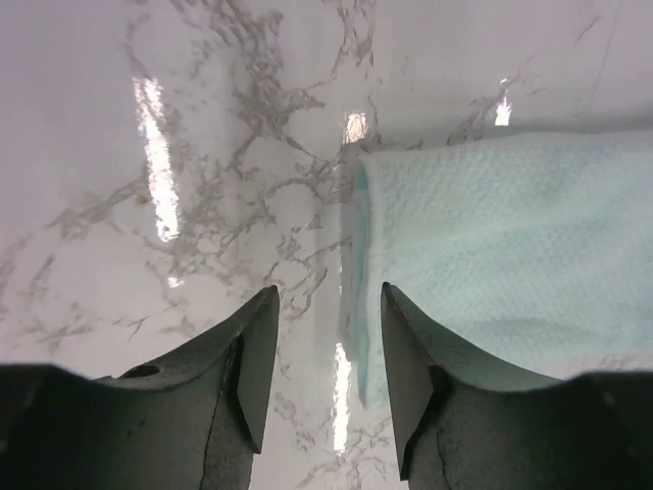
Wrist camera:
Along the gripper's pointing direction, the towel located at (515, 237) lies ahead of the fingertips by 44 millimetres.
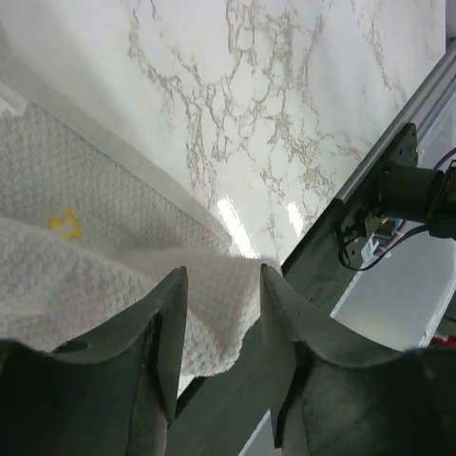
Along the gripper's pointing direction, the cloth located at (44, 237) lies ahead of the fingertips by 24 millimetres.
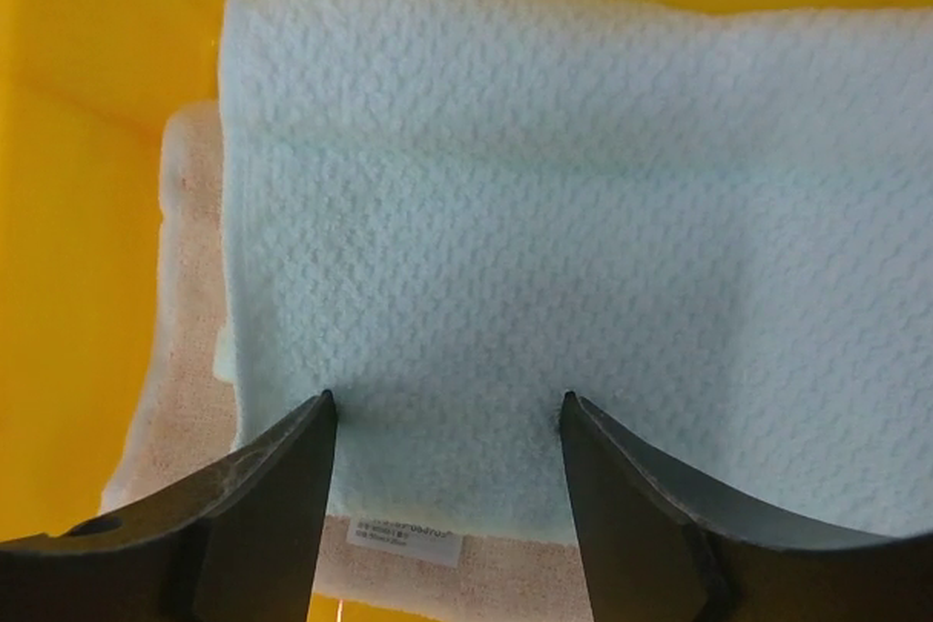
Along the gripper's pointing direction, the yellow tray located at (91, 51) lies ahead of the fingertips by 55 millimetres.
